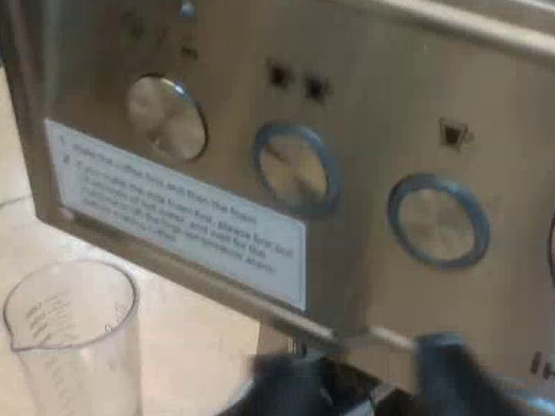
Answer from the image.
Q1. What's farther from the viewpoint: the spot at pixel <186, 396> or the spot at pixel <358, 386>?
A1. The spot at pixel <186, 396>

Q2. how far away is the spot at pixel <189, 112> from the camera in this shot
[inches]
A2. About 7.0 inches

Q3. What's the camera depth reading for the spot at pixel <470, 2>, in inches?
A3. About 5.2 inches

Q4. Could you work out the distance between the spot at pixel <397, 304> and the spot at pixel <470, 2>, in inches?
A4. About 2.6 inches

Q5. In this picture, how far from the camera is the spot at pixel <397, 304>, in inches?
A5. About 6.9 inches

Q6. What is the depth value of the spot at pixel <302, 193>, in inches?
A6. About 6.8 inches

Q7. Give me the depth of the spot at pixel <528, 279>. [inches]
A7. About 6.1 inches

